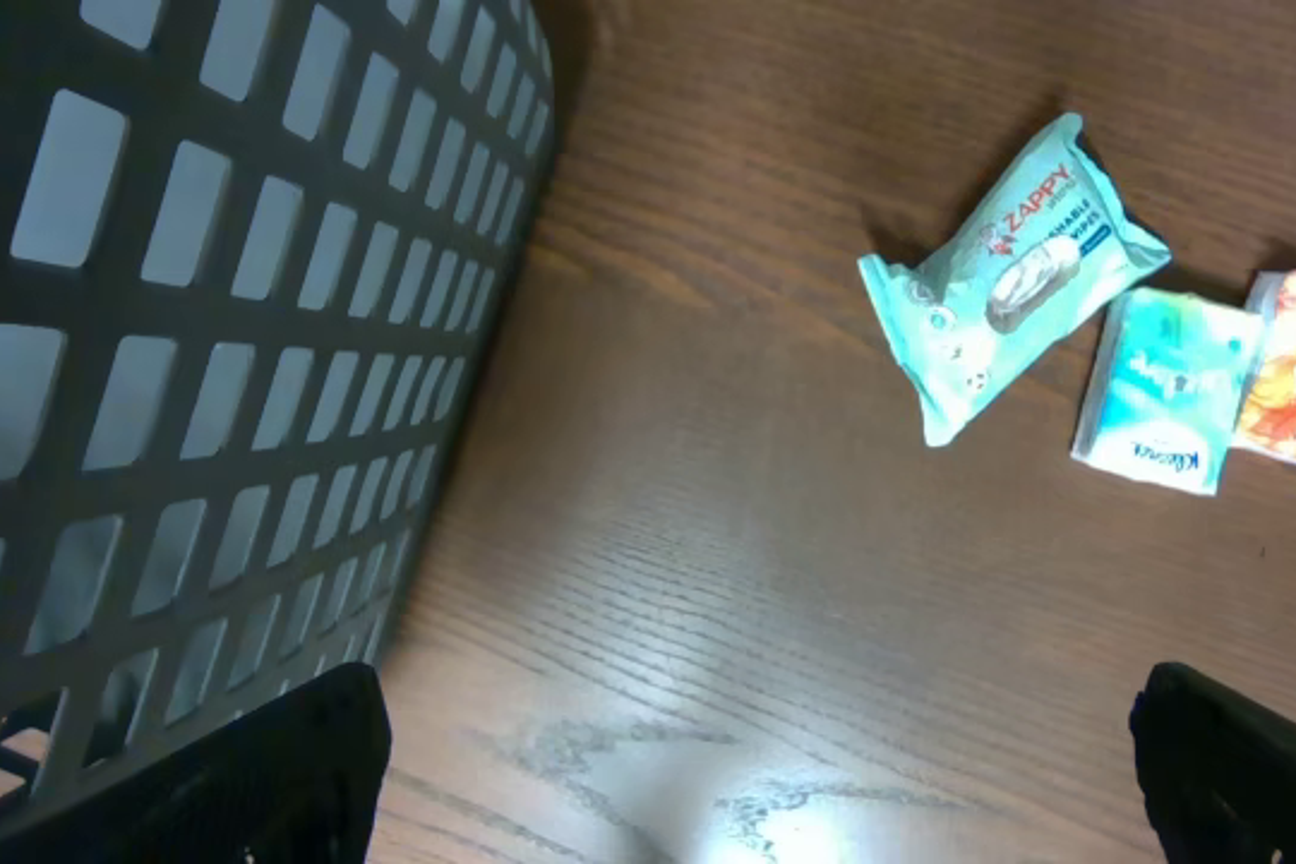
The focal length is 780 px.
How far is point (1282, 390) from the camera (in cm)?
30.0
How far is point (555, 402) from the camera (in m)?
0.351
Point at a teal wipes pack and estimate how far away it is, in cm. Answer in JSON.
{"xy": [1047, 253], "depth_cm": 29.6}
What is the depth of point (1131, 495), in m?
0.334
